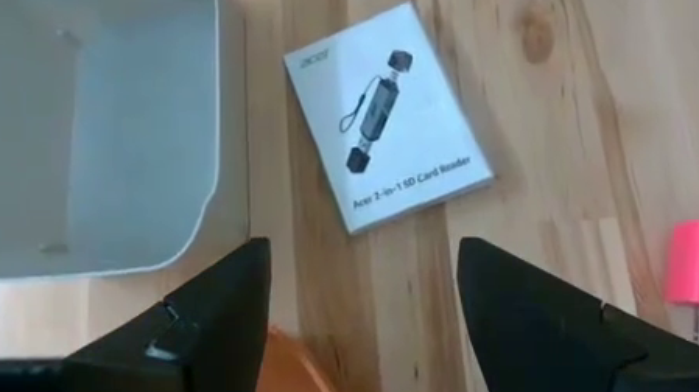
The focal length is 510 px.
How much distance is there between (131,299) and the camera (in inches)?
12.17

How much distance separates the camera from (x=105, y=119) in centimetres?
33.7

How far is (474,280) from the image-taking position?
0.098 meters

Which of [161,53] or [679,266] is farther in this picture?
[161,53]

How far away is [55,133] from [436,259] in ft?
0.843

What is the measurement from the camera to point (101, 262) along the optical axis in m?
0.314

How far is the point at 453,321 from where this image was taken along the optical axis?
0.276 metres

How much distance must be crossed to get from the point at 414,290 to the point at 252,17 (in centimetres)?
20.7

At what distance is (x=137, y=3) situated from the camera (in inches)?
13.03

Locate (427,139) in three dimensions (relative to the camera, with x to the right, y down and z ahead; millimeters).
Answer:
(43, -32, 281)

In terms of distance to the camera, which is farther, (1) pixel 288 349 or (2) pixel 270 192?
(2) pixel 270 192

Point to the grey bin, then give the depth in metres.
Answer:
(77, 111), 0.342 metres

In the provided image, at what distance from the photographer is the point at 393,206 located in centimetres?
27.8

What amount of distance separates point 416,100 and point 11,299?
0.951 feet

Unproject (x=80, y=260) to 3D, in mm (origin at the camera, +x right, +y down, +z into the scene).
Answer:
(-172, 41, 315)

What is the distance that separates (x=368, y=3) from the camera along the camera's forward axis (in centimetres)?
32.3

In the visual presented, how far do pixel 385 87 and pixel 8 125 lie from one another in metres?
0.223
